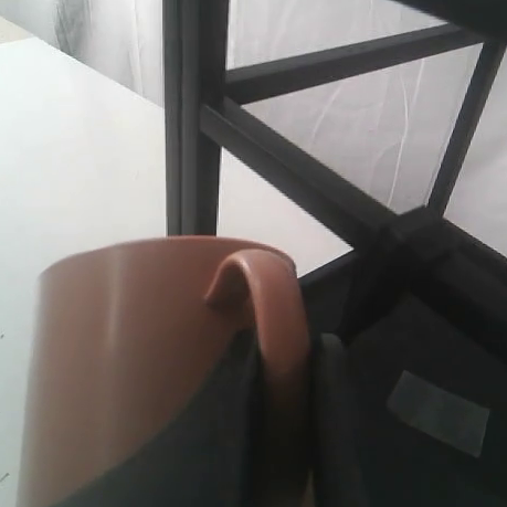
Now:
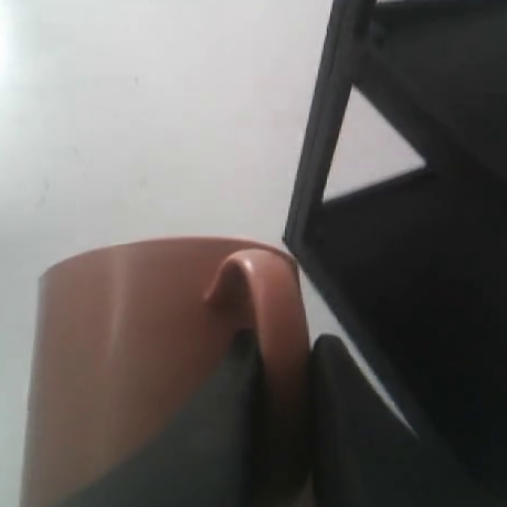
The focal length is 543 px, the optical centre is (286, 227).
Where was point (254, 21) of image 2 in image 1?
[140, 204]
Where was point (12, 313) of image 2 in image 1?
out of view
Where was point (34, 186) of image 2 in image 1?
out of view
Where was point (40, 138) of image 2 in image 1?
out of view
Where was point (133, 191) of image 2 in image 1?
out of view
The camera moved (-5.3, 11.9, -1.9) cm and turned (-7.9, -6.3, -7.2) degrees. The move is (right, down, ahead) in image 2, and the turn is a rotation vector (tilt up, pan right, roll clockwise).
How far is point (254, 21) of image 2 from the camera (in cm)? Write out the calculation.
In image 1: (140, 204)
Lens distortion: small
With the camera's turn undone = (140, 204) rotated by (7.9, 6.3, 7.2) degrees = (209, 115)
Shift in y = 115 − 21 = 94 px
Pixels from centre = 115 − 227 = -112 px
Depth = (focal length × move down − pixels from centre × move ahead) / shift = (543 × 11.9 − (-112) × (-1.9)) / 94 = (6461.7 − 212.8) / 94 = 6248.9 / 94 = 66.5 cm
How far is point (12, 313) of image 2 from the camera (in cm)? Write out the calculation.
In image 1: out of view, so can't triangulate
Depth ≈ 36.3 cm
